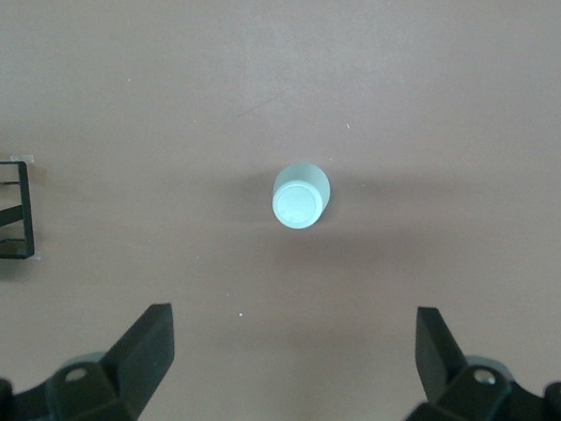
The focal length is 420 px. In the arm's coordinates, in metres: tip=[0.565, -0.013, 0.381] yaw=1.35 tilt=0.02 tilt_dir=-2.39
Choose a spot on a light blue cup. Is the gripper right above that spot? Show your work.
Light blue cup: pixel (300, 185)
Spot straight below the gripper: (317, 190)
Offset right in the image ≈ -0.019 m
Offset up in the image ≈ 0.007 m
Image right, in the arm's axes = (cos(yaw), sin(yaw)) = (cos(1.35), sin(1.35)) = (0.219, 0.976)
Image up, in the arm's axes = (-sin(yaw), cos(yaw)) = (-0.976, 0.219)
Move = offset right · image right + offset up · image up = -0.019 · (0.219, 0.976) + 0.007 · (-0.976, 0.219) = (-0.011, -0.017) m
Goal = tip + move = (0.565, -0.013) + (-0.011, -0.017) = (0.554, -0.030) m
Distance to move = √((-0.011)² + (-0.017)²) = 0.02025 m
Lined up (within 0.02 m)? 0.02025 ≥ 0.02, so no
